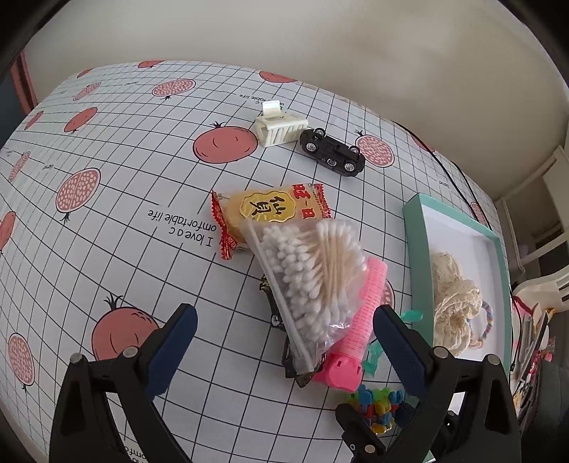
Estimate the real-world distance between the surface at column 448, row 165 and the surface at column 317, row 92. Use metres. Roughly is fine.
roughly 0.29 metres
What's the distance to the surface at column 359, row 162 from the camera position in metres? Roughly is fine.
roughly 0.21 metres
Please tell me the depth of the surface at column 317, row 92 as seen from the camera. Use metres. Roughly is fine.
roughly 0.30 metres
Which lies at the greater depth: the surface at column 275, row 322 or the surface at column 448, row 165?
the surface at column 448, row 165
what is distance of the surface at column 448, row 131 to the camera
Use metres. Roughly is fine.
roughly 0.34 metres
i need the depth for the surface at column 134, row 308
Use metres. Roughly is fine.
roughly 0.14 metres
